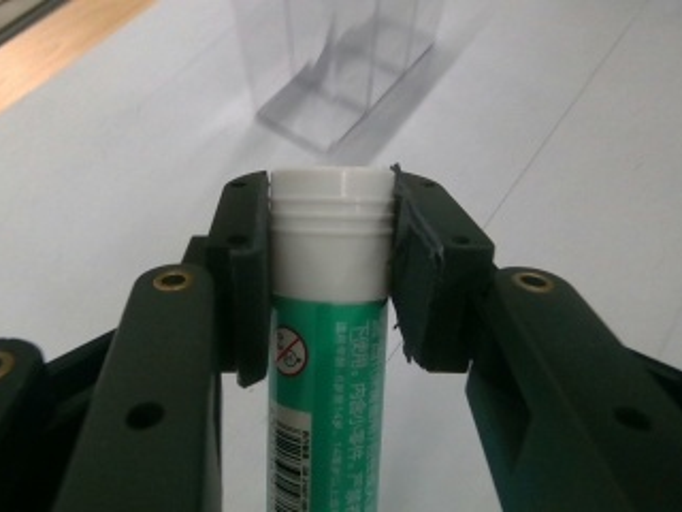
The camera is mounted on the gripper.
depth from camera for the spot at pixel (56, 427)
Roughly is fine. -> 6 centimetres
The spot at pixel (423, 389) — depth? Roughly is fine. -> 21 centimetres
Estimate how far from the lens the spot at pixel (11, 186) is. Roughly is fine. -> 26 centimetres
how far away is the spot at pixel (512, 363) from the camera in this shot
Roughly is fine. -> 7 centimetres
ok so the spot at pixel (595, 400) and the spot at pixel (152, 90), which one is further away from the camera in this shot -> the spot at pixel (152, 90)
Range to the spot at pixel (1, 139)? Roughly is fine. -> 28 centimetres
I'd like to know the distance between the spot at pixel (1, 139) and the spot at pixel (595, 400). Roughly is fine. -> 35 centimetres
